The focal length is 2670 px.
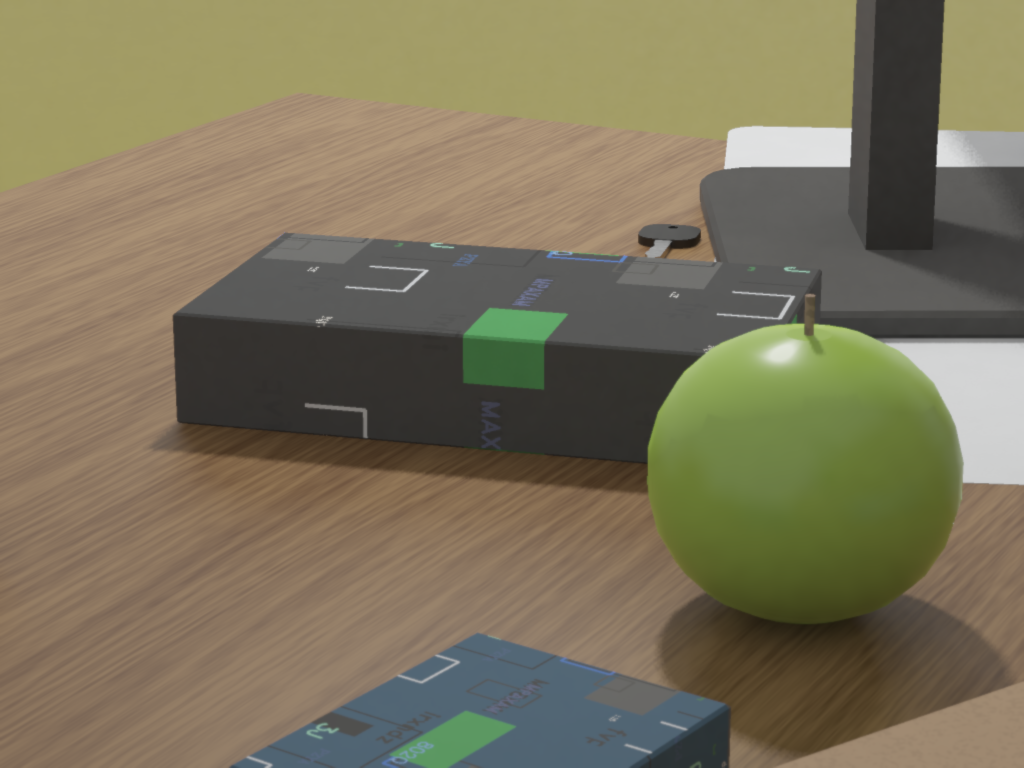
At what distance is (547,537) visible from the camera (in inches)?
29.30

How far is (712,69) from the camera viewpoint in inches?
178.39

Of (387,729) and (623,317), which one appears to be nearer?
(387,729)

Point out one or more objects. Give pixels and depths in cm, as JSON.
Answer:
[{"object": "key", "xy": [668, 238], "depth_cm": 103.9}]

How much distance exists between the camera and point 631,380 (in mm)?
794

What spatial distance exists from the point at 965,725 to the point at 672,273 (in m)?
0.432

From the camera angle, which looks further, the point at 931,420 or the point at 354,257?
the point at 354,257

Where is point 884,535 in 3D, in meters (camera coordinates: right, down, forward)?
(0.091, 0.037, 0.651)

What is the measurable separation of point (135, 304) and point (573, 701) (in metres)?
0.435

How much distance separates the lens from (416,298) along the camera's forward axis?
2.760 feet

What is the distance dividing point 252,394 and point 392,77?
144.84 inches

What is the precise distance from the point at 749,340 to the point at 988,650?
0.321 feet

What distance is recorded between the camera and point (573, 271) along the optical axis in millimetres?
871

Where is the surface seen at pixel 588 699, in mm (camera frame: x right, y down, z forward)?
(16, 67, 570)

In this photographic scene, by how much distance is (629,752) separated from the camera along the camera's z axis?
0.545 meters

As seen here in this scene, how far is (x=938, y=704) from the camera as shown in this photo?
0.639 meters

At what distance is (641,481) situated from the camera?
78.7cm
